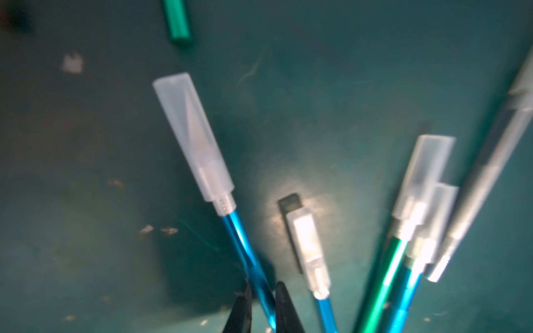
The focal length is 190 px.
1. How wide must the gripper open to fit around the translucent whitish plastic cap at (x=175, y=87)?
about 0.013 metres
2. Find the depth of the translucent whitish plastic cap at (x=175, y=87).
about 0.065 metres
